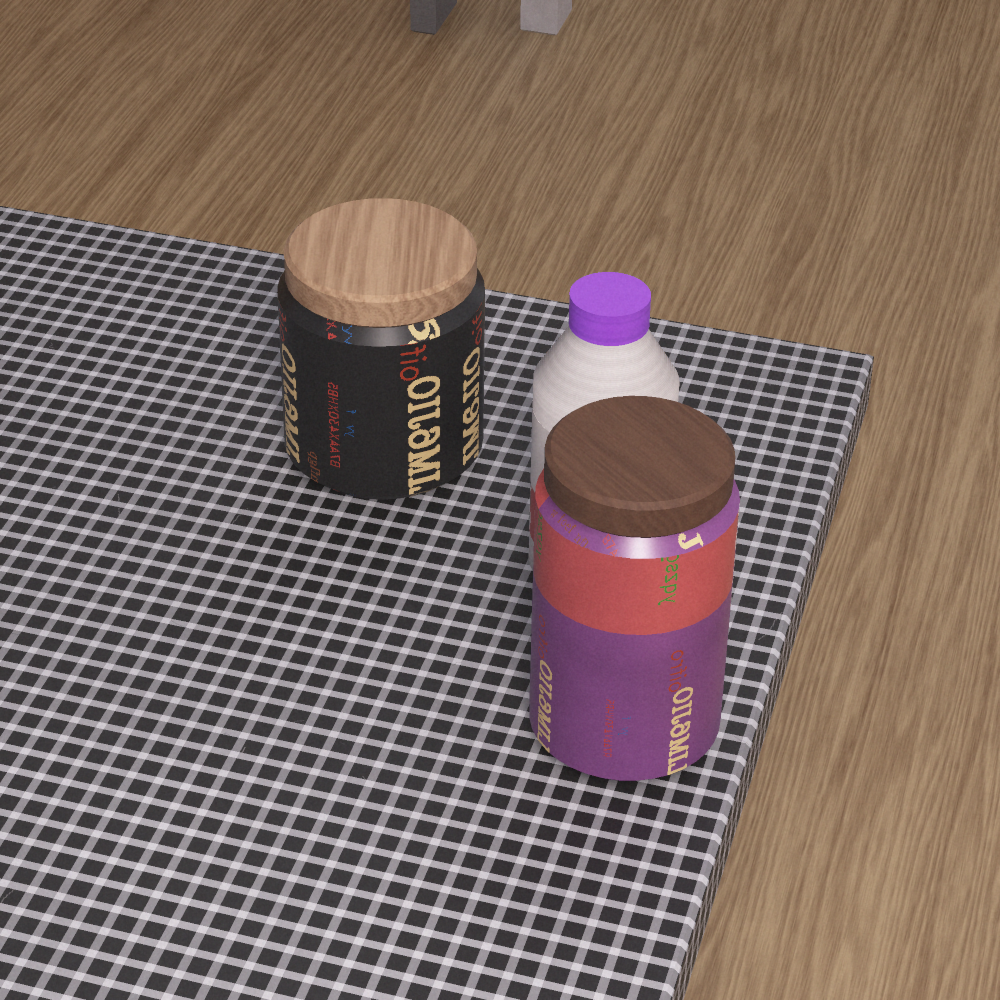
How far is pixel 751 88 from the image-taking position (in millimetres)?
3012

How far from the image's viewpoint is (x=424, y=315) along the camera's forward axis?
39.03 inches

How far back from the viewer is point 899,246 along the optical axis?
273.7 cm

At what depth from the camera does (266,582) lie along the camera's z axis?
100.1cm

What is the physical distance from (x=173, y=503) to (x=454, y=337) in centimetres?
13.7

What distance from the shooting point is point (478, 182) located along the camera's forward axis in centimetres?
283.2

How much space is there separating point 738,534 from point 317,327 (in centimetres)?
18.9

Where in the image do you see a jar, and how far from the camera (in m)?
(382,348), 0.991 m

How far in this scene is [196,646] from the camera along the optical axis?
97.0cm

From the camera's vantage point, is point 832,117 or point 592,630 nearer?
point 592,630

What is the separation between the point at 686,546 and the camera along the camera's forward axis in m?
0.848

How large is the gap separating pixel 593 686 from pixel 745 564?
0.495 ft

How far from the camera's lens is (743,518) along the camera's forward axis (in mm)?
1037

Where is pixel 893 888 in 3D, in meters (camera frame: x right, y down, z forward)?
(0.306, 0.302, 1.989)

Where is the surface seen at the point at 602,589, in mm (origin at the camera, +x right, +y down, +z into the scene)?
(34, 30, 856)

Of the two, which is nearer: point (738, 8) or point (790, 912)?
point (790, 912)

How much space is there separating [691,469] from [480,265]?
73.32 inches

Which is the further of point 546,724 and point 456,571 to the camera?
point 456,571
